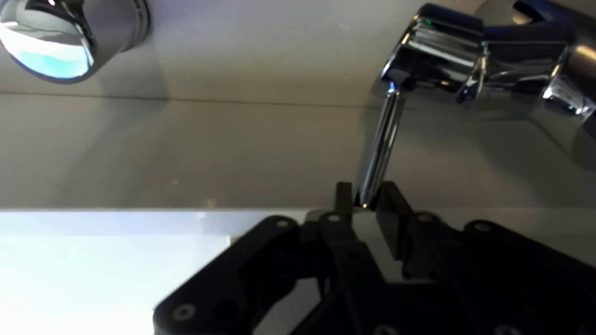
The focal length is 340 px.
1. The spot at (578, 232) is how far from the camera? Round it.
20 centimeters.
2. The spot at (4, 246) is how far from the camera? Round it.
20 centimeters.
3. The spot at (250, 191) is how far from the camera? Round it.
18 centimeters.
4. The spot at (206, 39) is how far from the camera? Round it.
21 centimeters.
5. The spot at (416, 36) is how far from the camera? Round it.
15 centimeters.
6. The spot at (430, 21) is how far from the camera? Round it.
15 centimeters.
